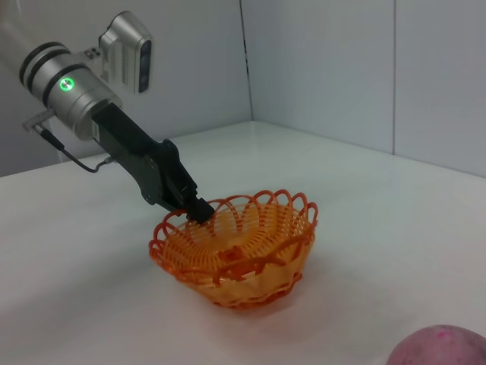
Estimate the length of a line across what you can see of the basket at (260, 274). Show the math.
Physical size ≈ 12.3 cm
Edges: (160, 265), (313, 240)
Size in pixels = √((313 − 160)² + (265 − 240)²) = 155 px
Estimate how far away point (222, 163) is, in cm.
72.4
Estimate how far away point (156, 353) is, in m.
0.32
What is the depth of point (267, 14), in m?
0.86
